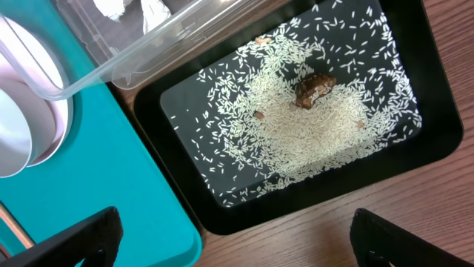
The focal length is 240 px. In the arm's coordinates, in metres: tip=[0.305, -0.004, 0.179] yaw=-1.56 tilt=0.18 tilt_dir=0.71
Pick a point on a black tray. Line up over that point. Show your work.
Black tray: pixel (424, 149)
Where the gripper would land: (254, 116)
Error right in the picture ≈ 0.172 m
Error up in the picture ≈ -0.024 m
Picture right, in the arm's axes = (cos(yaw), sin(yaw)) = (cos(-1.56), sin(-1.56)) = (0.011, -1.000)
Picture up, in the arm's axes = (-sin(yaw), cos(yaw)) = (1.000, 0.011)
Move = error right × picture right + error up × picture up = 0.172 × (0.011, -1.000) + (-0.024) × (1.000, 0.011) = (-0.022, -0.172) m
Goal = tip + move = (0.305, -0.004) + (-0.022, -0.172) = (0.283, -0.176) m
Distance to move = √((-0.022)² + (-0.172)²) = 0.173 m
Lined up before moving (within 0.02 m)? 0.173 ≥ 0.02, so no
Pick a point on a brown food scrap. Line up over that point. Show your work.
Brown food scrap: pixel (318, 84)
Where the gripper would land: (254, 116)
Error right in the picture ≈ 0.061 m
Error up in the picture ≈ 0.039 m
Picture right, in the arm's axes = (cos(yaw), sin(yaw)) = (cos(-1.56), sin(-1.56)) = (0.011, -1.000)
Picture up, in the arm's axes = (-sin(yaw), cos(yaw)) = (1.000, 0.011)
Move = error right × picture right + error up × picture up = 0.061 × (0.011, -1.000) + 0.039 × (1.000, 0.011) = (0.040, -0.061) m
Goal = tip + move = (0.305, -0.004) + (0.040, -0.061) = (0.345, -0.065) m
Distance to move = √(0.040² + (-0.061)²) = 0.073 m
Lined up before moving (within 0.02 m)? 0.073 ≥ 0.02, so no
